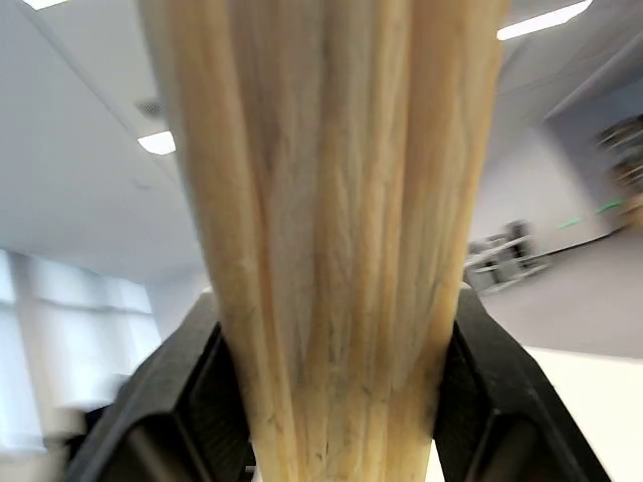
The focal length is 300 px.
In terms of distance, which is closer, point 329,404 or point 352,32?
point 352,32

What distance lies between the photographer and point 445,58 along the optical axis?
0.144ft

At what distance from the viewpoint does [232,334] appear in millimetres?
61

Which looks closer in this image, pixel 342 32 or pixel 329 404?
pixel 342 32

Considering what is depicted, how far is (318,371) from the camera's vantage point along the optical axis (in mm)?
63

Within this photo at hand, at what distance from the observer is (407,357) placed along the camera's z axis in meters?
0.06

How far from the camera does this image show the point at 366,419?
0.07 m

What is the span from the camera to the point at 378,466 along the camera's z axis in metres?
0.08

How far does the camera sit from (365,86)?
4.5 centimetres

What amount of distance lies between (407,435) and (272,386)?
0.04 meters

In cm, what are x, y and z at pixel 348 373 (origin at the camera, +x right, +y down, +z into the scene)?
(0.3, 2.4, 6.3)

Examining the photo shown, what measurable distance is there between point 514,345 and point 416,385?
2.1 centimetres

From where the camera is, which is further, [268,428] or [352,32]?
[268,428]

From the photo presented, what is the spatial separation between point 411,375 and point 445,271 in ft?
0.08

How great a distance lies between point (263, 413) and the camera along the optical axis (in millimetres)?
69

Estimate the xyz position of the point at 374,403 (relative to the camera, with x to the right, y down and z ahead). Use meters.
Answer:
(0.009, 0.032, 0.067)

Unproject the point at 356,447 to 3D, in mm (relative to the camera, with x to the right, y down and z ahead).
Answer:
(5, 46, 74)

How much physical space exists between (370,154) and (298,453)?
7.1 centimetres

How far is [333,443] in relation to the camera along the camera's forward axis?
0.07 meters

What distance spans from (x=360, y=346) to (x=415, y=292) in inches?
0.61
